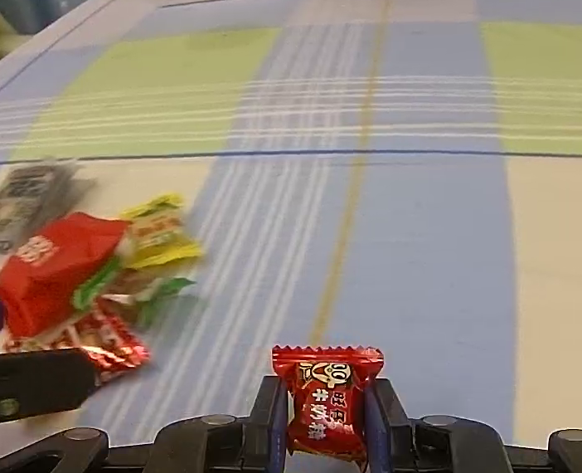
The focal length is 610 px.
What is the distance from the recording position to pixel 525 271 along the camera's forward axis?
0.761 feet

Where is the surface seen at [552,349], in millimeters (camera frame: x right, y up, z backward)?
(90, -39, -201)

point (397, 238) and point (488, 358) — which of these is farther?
point (397, 238)

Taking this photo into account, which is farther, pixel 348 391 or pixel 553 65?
pixel 553 65

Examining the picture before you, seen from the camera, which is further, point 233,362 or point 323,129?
point 323,129

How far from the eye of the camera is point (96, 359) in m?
0.22

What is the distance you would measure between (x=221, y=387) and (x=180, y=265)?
6.9 centimetres

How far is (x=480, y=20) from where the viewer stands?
42.8cm

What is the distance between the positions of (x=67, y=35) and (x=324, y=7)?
0.826ft

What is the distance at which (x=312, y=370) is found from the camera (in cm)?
14.9

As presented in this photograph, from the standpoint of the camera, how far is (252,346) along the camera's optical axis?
0.23m

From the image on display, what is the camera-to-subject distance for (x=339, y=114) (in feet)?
1.13

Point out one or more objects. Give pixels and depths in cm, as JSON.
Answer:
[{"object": "small red candy", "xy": [324, 404], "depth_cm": 14.2}]

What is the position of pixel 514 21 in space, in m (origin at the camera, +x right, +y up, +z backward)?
(0.162, 0.158, -0.418)

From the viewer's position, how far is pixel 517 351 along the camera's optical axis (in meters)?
0.20

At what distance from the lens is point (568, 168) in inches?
10.91

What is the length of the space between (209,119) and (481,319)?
21.1 cm

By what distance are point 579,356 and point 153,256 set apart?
174mm
